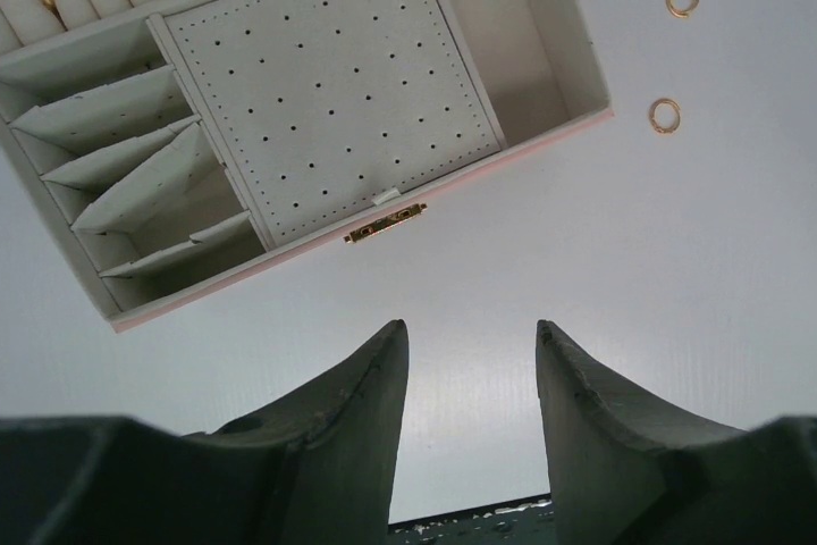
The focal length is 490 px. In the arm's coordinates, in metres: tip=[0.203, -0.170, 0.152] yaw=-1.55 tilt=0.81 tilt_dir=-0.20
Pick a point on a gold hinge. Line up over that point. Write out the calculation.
Gold hinge: pixel (411, 210)
Going straight down, the gripper lands at: (419, 281)
Offset right in the picture ≈ -0.010 m
Offset up in the picture ≈ 0.039 m
Picture right, in the arm's axes = (cos(yaw), sin(yaw)) = (cos(-1.55), sin(-1.55)) = (0.021, -1.000)
Picture up, in the arm's axes = (-sin(yaw), cos(yaw)) = (1.000, 0.021)
Move = offset right · picture right + offset up · picture up = -0.010 · (0.021, -1.000) + 0.039 · (1.000, 0.021) = (0.039, 0.011) m
Target = tip + move = (0.203, -0.170) + (0.039, 0.011) = (0.242, -0.159) m
Length of the move = √(0.039² + 0.011²) = 0.041 m
Already lined up (within 0.02 m)? 0.041 ≥ 0.02, so no
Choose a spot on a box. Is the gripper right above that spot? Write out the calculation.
Box: pixel (227, 131)
Going straight down, the gripper lands at: (419, 281)
Offset right in the picture ≈ -0.082 m
Offset up in the picture ≈ 0.070 m
Picture right, in the arm's axes = (cos(yaw), sin(yaw)) = (cos(-1.55), sin(-1.55)) = (0.021, -1.000)
Picture up, in the arm's axes = (-sin(yaw), cos(yaw)) = (1.000, 0.021)
Move = offset right · picture right + offset up · picture up = -0.082 · (0.021, -1.000) + 0.070 · (1.000, 0.021) = (0.068, 0.083) m
Target = tip + move = (0.203, -0.170) + (0.068, 0.083) = (0.271, -0.087) m
Length of the move = √(0.068² + 0.083²) = 0.107 m
Lined up (within 0.02 m)? 0.107 ≥ 0.02, so no
